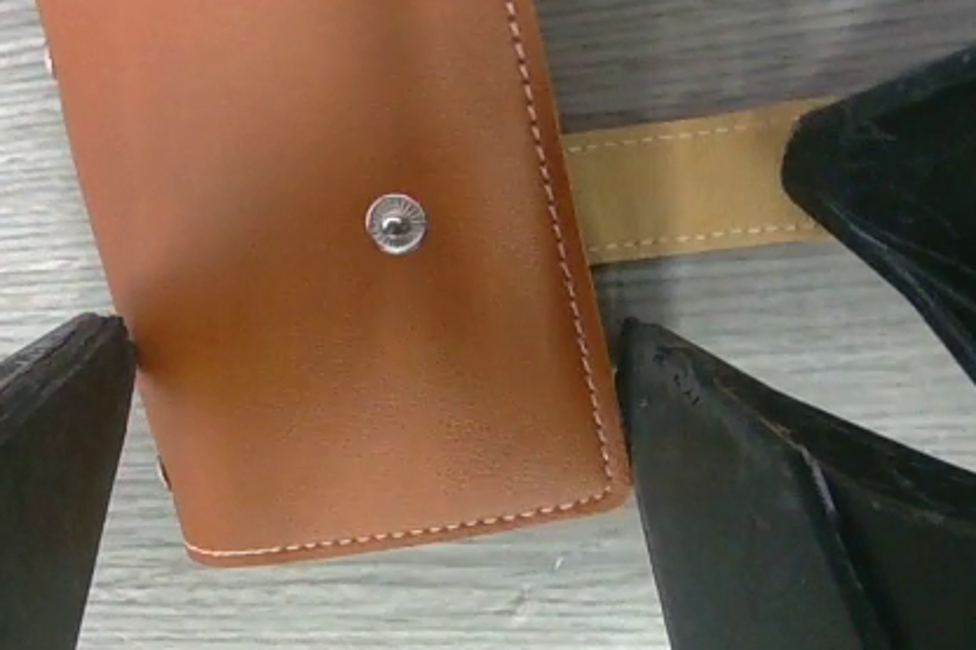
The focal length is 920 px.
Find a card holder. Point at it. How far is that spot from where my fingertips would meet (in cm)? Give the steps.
Where the fingertips would meet: at (371, 350), depth ~ 14.9 cm
Card holder: at (299, 57), depth ~ 13.2 cm
Ahead = object depth - fingertip depth = 13.2 - 14.9 = -1.7 cm
Right of the fingertips ~ -1.0 cm
Down from the fingertips ~ -4.4 cm
Straight-line distance = sqrt(ahead**2 + right**2 + down**2) = sqrt((-1.7)**2 + (-1.0)**2 + (-4.4)**2) = 4.8 cm
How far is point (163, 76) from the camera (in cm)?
13.7
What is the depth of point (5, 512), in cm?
10.2
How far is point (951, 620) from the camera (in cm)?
6.3
